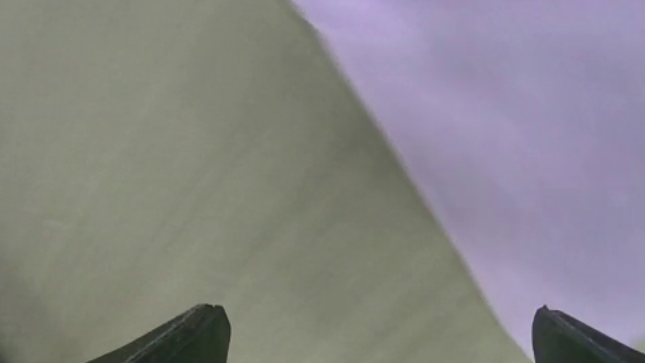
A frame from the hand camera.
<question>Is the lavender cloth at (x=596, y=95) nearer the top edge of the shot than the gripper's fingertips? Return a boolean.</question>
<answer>True</answer>
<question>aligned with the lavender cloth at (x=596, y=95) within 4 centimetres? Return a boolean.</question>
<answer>False</answer>
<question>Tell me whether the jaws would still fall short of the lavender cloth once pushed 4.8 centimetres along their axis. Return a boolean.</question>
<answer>True</answer>
